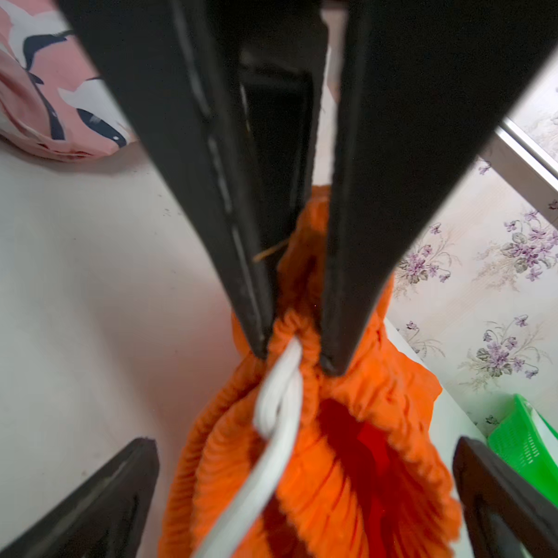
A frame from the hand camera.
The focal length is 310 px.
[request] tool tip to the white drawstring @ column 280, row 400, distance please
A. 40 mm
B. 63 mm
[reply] A
